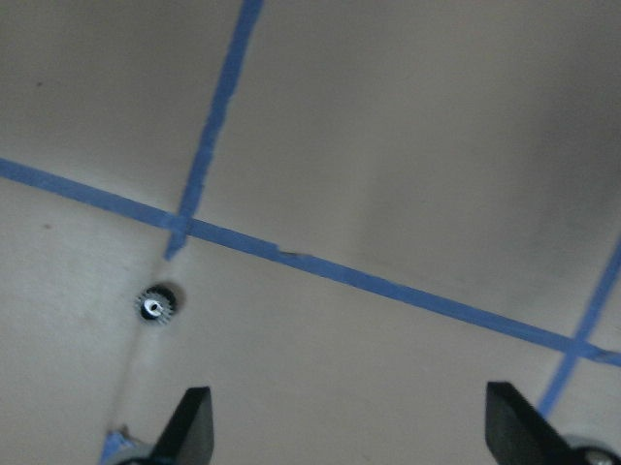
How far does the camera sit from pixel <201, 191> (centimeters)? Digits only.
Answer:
24.4
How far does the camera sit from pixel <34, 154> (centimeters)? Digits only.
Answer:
23.8
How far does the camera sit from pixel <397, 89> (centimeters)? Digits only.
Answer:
23.7
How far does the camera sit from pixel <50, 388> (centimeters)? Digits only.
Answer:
26.5
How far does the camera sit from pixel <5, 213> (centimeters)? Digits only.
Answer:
24.4
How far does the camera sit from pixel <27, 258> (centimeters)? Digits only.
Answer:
24.9
